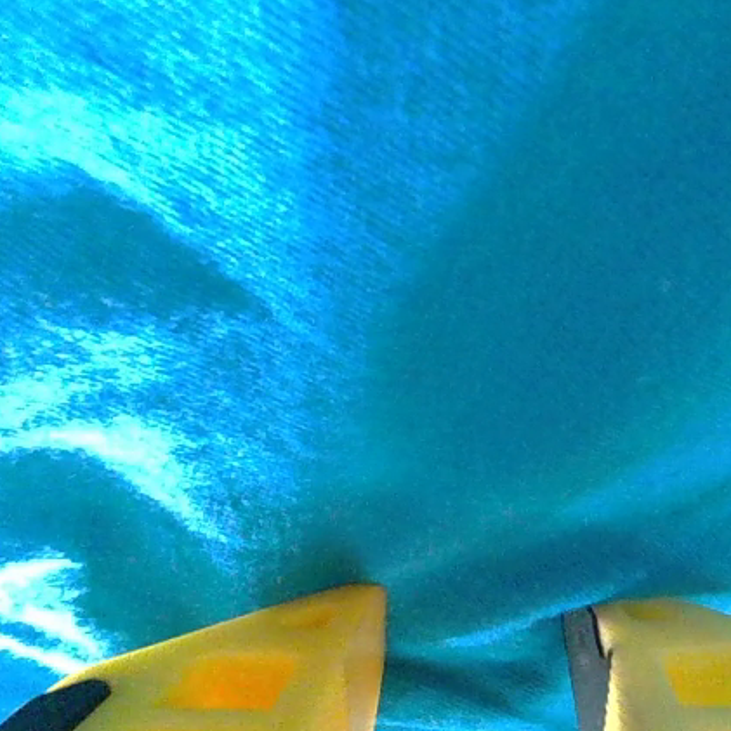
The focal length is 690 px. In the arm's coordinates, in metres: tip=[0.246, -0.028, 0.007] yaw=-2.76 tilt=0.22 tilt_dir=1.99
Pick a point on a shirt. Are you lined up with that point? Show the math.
Shirt: pixel (440, 283)
Where the gripper would land: (474, 608)
Offset right in the image ≈ -0.002 m
Offset up in the image ≈ 0.055 m
Image right, in the arm's axes = (cos(yaw), sin(yaw)) = (cos(-2.76), sin(-2.76)) = (-0.928, -0.372)
Image up, in the arm's axes = (-sin(yaw), cos(yaw)) = (0.372, -0.928)
Move = offset right × image right + offset up × image up = -0.002 × (-0.928, -0.372) + 0.055 × (0.372, -0.928) = (0.022, -0.050) m
Goal = tip + move = (0.246, -0.028) + (0.022, -0.050) = (0.268, -0.078) m
Distance to move = √(0.022² + (-0.050)²) = 0.055 m
Lined up (within 0.02 m)? 0.055 ≥ 0.02, so no
